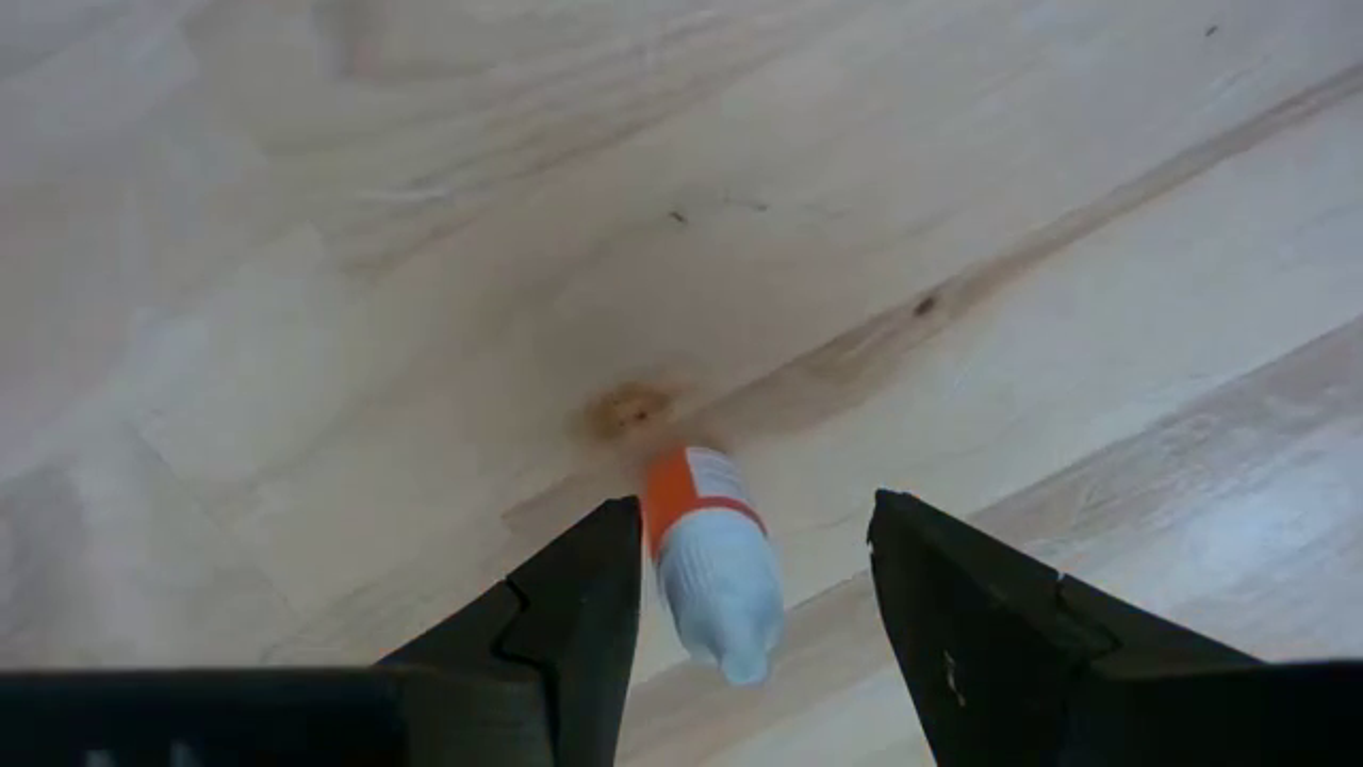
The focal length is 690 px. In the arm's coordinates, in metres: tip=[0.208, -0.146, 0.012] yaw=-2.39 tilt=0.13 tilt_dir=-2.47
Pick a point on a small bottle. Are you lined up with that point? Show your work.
Small bottle: at (710, 574)
Going straight down, the gripper lands at: (751, 510)
Gap right in the image ≈ -0.009 m
Gap up in the image ≈ 0.000 m
Image right, in the arm's axes = (cos(yaw), sin(yaw)) = (cos(-2.39), sin(-2.39)) = (-0.731, -0.683)
Image up, in the arm's axes = (-sin(yaw), cos(yaw)) = (0.683, -0.731)
Move = gap right × image right + gap up × image up = -0.009 × (-0.731, -0.683) + 0.000 × (0.683, -0.731) = (0.007, 0.006) m
Target = tip + move = (0.208, -0.146) + (0.007, 0.006) = (0.215, -0.140) m
Distance to move = √(0.007² + 0.006²) = 0.009 m
Lined up (within 0.02 m)? 0.009 < 0.02, so yes
